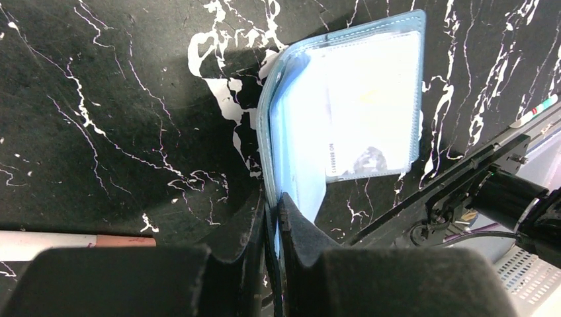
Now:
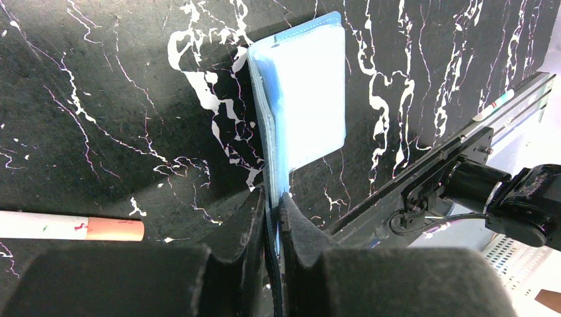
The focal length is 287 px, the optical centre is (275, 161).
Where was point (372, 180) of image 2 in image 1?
[397, 191]
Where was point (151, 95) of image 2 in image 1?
[168, 105]
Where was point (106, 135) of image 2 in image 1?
[116, 149]
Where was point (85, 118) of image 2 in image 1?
[94, 131]
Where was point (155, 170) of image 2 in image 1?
[170, 184]
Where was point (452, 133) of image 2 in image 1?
[486, 141]
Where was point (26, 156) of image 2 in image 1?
[29, 173]
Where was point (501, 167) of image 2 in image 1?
[533, 178]
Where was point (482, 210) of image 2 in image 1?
[513, 227]
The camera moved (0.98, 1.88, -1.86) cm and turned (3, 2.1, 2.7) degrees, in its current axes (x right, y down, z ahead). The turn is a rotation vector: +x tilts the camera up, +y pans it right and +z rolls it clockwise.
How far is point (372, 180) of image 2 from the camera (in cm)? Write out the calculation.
Match in image 1: (397, 191)
Lens distortion: small
Without the rotation = (397, 191) rotated by (-3, -2.1, -2.7) degrees = (387, 200)
Parallax in y = 200 - 180 = 20 px
Pixels from centre = 200 - 161 = 39 px
Depth = (focal length * move down - pixels from centre * move ahead) / parallax = (287 * 1.88 - 39 * (-1.86)) / 20 = (539.56 - (-72.54)) / 20 = 612.1 / 20 = 30.6 cm
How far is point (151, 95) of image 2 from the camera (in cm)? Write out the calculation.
Match in image 1: (168, 105)
Lens distortion: small
Without the rotation = (168, 105) rotated by (-3, -2.1, -2.7) degrees = (155, 125)
Parallax in y = 125 - 95 = 30 px
Pixels from centre = 125 - 161 = -36 px
Depth = (focal length * move down - pixels from centre * move ahead) / parallax = (287 * 1.88 - (-36) * (-1.86)) / 30 = (539.56 - 66.96) / 30 = 472.6 / 30 = 15.8 cm
